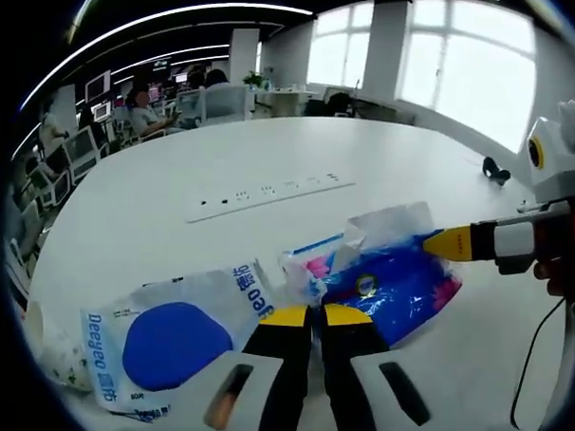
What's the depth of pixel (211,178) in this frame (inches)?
13.9
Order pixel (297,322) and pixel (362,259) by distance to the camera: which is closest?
pixel (297,322)
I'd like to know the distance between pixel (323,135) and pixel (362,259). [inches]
21.8
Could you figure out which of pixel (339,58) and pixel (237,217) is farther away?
pixel (339,58)
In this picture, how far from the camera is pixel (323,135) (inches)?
23.7
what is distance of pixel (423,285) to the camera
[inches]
4.9
